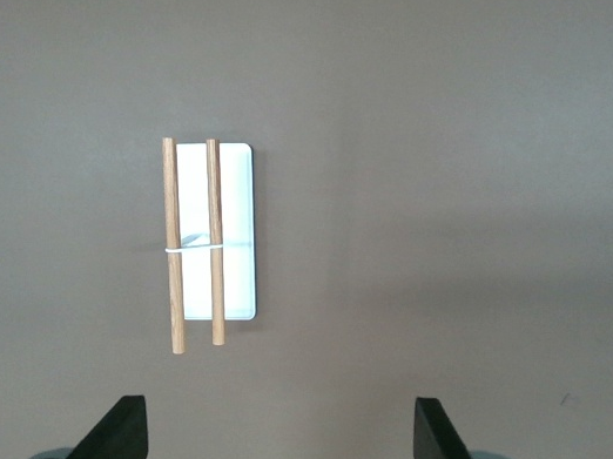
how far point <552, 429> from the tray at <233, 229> 54.6 cm
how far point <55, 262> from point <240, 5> 42.8 cm
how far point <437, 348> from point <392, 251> 15.4 cm
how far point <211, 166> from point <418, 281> 31.6 cm
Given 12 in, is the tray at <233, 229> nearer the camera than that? No
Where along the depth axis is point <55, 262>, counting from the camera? 63.4 cm
